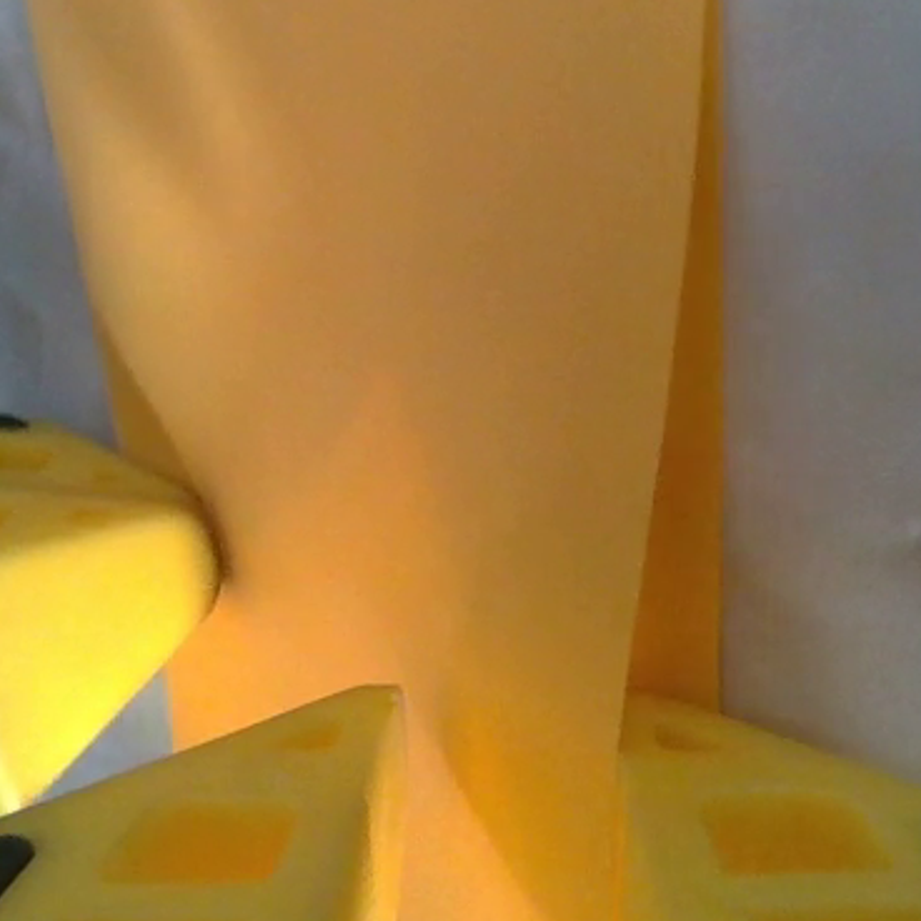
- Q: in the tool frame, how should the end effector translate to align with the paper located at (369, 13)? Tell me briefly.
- Shift 1.2 centimeters to the left and 6.2 centimeters up.
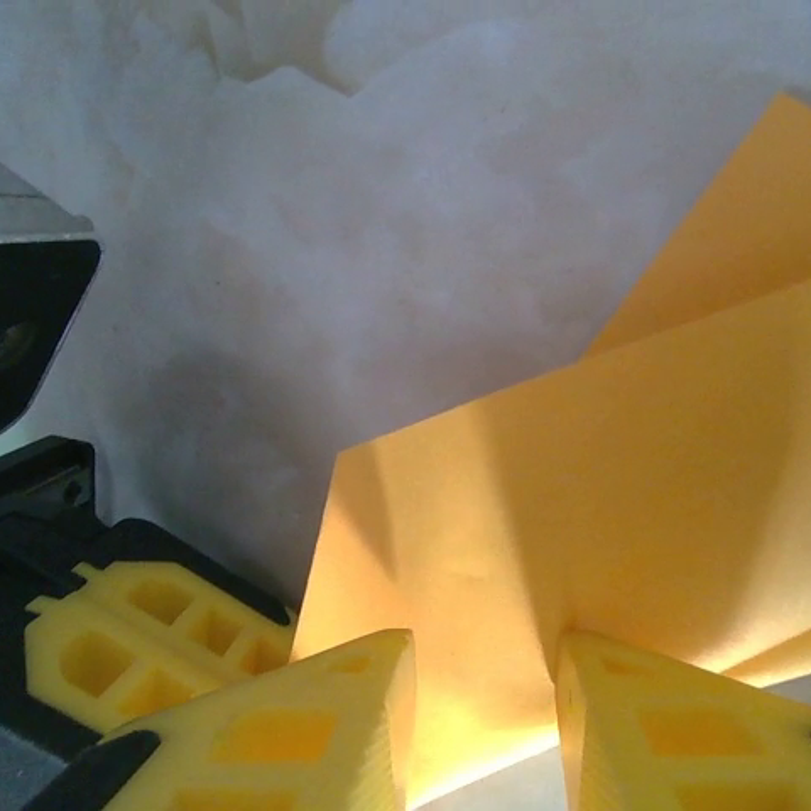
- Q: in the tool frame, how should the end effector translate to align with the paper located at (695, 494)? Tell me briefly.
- Shift 2.6 centimeters to the right and 2.7 centimeters up.
